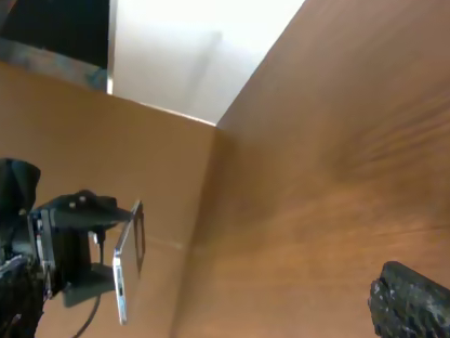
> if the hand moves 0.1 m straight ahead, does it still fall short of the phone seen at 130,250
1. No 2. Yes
2. Yes
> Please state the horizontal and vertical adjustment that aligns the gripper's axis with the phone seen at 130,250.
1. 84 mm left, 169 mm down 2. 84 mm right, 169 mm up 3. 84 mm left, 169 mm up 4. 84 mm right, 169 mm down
1. 84 mm left, 169 mm down
